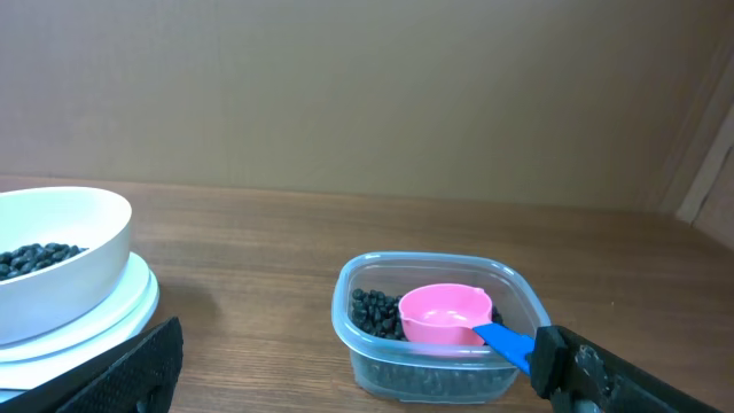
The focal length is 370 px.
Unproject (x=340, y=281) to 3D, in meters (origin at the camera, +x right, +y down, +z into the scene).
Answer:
(-0.019, 0.062, 0.302)

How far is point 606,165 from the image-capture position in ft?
1.996

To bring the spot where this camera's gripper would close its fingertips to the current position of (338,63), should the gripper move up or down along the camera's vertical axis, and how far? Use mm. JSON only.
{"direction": "up", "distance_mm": 244}

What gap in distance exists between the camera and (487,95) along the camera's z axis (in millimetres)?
565

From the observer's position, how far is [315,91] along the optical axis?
566 mm

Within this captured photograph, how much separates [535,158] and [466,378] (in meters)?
0.451

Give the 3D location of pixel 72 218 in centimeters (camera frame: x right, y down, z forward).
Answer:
(-28.5, 1.3, 36.2)

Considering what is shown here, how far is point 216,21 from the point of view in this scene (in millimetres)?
526

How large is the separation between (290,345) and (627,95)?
597mm

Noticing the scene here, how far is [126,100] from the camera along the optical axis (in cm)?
57.7

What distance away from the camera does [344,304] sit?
281 mm

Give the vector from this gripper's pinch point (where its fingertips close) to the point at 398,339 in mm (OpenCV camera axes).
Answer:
(28, 70, 197)

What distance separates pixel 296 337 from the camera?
0.339 meters

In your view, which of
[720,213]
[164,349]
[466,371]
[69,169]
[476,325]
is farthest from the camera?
[69,169]

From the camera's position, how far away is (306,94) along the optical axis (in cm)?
56.8

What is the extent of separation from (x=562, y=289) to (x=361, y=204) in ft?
1.003

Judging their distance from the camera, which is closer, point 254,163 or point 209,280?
point 209,280

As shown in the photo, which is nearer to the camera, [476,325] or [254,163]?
[476,325]

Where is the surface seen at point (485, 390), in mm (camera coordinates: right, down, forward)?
(89, 134, 268)

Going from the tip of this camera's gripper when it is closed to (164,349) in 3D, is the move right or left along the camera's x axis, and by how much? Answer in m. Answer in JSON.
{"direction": "left", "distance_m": 0.046}

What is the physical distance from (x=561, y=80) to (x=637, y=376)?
1.928 ft

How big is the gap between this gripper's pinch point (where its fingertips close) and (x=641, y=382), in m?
0.058

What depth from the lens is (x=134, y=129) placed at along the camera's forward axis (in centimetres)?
59.7

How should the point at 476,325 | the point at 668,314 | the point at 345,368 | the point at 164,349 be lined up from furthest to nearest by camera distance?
the point at 668,314, the point at 345,368, the point at 476,325, the point at 164,349

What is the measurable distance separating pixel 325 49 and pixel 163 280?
374 millimetres

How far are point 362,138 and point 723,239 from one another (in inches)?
22.51

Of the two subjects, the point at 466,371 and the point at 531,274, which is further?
the point at 531,274
